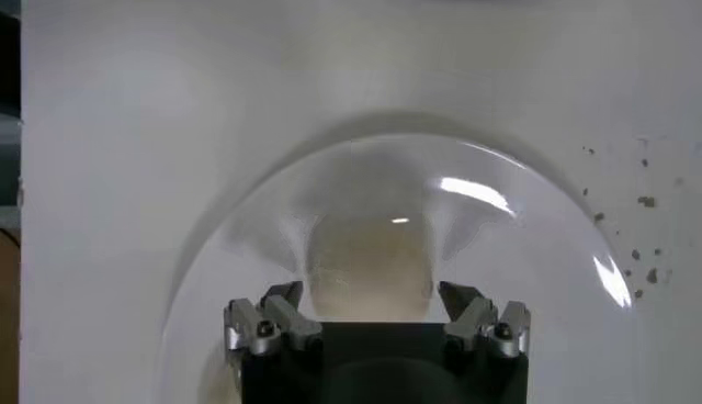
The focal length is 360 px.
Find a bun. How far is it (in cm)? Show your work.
Position in the image: (368, 265)
Edges: (306, 267), (432, 267)
Apparent span = 432 - 306 = 126 px
Actual span ~ 8.8 cm
Depth = focal length * actual span / apparent span = 360 * 8.8 / 126 = 25.1 cm
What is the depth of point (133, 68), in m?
0.247
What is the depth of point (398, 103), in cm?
26.2
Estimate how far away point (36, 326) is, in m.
0.234
